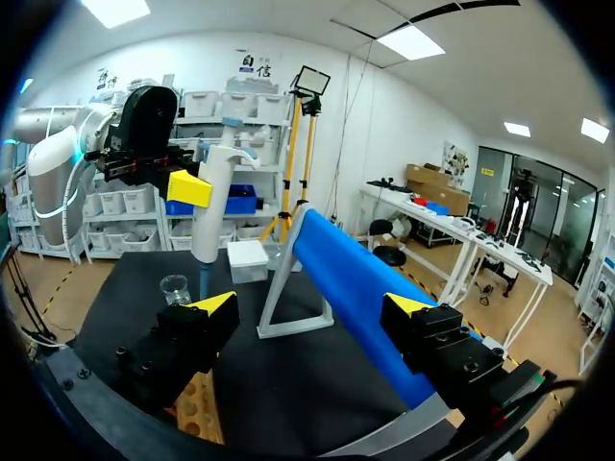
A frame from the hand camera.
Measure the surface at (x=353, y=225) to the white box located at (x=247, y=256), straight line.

8.5 feet.

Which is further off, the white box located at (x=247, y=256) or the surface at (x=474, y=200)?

The surface at (x=474, y=200).

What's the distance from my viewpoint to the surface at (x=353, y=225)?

9.8 feet.

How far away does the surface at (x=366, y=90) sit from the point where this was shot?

7.6 feet.

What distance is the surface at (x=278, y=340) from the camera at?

1.2 feet.

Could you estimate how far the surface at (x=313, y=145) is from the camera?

7.6 feet.

